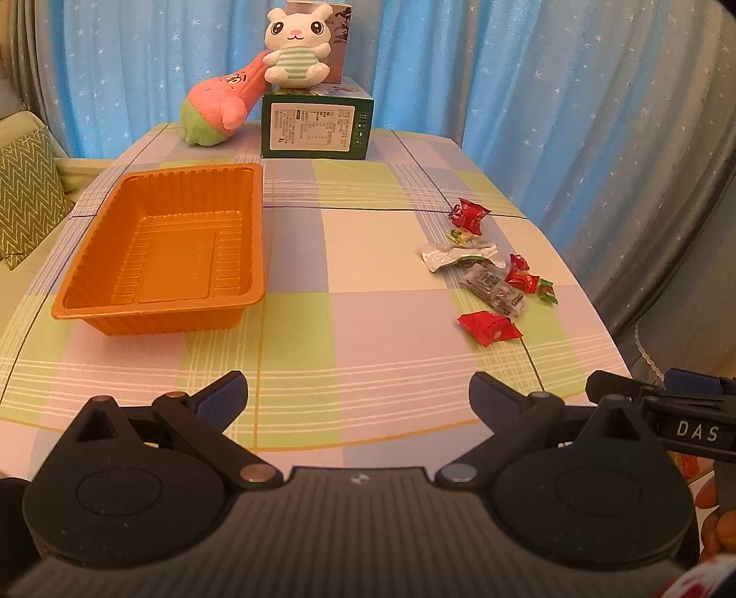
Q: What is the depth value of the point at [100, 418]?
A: The depth of the point at [100, 418] is 7.0 cm.
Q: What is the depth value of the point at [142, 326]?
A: The depth of the point at [142, 326] is 28.4 cm.
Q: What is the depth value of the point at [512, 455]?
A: The depth of the point at [512, 455] is 6.4 cm.
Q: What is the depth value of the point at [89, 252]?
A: The depth of the point at [89, 252] is 28.9 cm.
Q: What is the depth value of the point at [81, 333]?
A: The depth of the point at [81, 333] is 28.3 cm.
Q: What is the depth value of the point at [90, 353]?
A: The depth of the point at [90, 353] is 27.0 cm.
